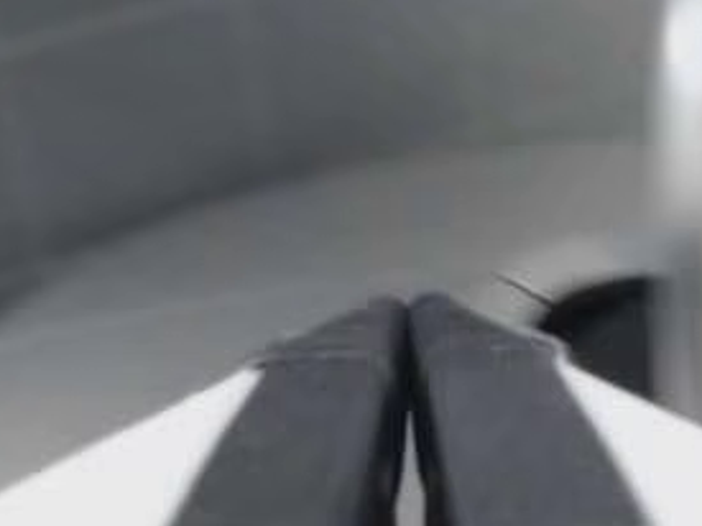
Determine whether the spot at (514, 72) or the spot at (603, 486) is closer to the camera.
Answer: spot at (603, 486)
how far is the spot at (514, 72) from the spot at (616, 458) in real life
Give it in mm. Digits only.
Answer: 285
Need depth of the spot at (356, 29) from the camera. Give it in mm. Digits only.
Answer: 343
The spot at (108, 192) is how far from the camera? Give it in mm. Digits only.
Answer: 341
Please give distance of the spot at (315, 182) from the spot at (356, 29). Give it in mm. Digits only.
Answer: 35
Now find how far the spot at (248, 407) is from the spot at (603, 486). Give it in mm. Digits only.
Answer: 23
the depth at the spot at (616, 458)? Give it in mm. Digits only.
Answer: 81
